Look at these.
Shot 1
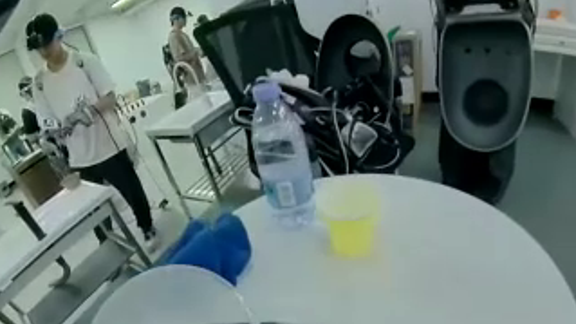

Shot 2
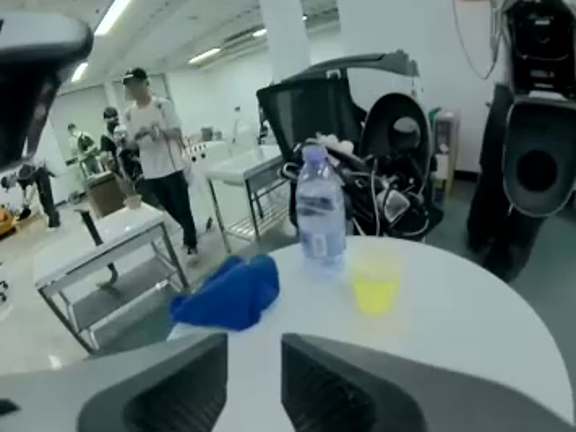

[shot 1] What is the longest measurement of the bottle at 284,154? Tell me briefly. Best guess, 7.7 inches.
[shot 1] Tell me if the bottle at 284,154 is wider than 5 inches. no
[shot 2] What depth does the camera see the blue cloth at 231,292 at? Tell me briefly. Maybe 12.0 inches.
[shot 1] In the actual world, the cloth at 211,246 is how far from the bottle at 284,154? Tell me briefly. I get 5.5 inches.
